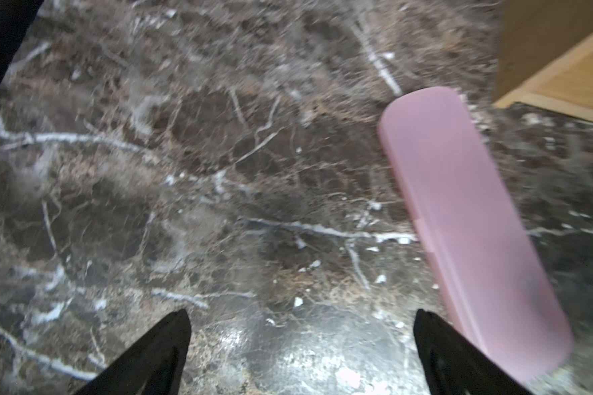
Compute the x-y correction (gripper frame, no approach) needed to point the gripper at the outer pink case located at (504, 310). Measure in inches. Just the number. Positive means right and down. +5.6, +2.1
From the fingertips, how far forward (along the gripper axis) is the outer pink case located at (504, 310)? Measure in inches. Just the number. 1.8
